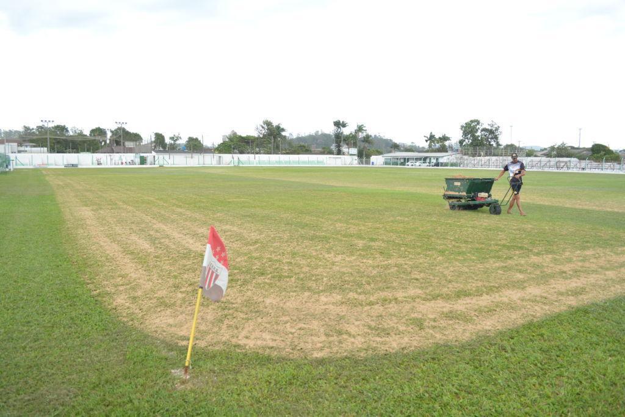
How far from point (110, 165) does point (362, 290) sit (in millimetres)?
79280

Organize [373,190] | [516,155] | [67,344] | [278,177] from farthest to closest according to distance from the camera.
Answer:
1. [278,177]
2. [373,190]
3. [516,155]
4. [67,344]

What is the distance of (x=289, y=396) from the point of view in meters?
3.25

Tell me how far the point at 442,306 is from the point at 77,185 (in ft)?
87.6

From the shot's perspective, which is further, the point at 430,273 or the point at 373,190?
the point at 373,190

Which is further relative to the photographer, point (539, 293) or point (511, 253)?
point (511, 253)

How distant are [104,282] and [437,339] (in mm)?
4796

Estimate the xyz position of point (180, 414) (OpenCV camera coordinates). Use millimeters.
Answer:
(-975, 1529, 3061)

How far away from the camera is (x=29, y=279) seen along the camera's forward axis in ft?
20.1

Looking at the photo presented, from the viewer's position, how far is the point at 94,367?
3.66 metres

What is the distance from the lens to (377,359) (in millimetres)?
3822

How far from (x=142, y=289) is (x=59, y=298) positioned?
1007 mm

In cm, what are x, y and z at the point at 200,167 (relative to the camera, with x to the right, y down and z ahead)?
(-1854, -677, 6838)

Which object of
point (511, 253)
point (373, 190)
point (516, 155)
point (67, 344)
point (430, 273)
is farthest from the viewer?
point (373, 190)

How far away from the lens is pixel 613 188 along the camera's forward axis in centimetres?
2598

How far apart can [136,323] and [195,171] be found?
46.3m

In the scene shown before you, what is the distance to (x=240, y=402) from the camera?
3.17 meters

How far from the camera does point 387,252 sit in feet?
26.0

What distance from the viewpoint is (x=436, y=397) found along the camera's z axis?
322 cm

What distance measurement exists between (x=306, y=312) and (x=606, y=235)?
328 inches

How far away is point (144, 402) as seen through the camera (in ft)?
10.4

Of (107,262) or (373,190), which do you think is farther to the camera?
(373,190)

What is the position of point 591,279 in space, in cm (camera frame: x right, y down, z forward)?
(417, 107, 618)
